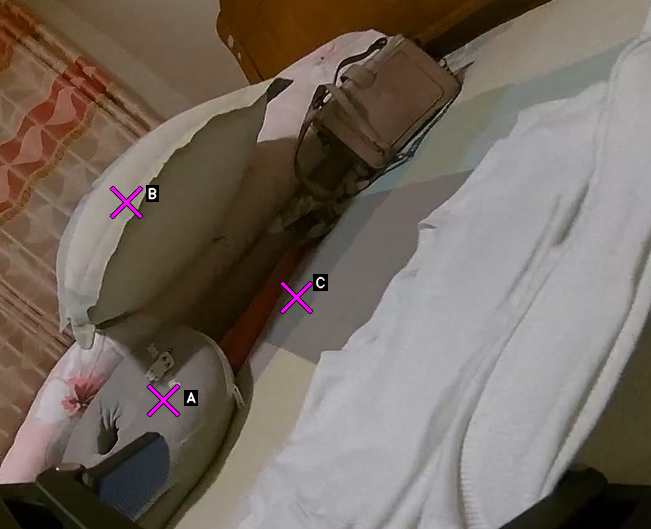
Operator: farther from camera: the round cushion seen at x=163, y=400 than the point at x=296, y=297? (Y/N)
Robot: N
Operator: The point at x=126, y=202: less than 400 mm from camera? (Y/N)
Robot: N
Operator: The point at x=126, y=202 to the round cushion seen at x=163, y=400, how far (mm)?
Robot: ~238 mm
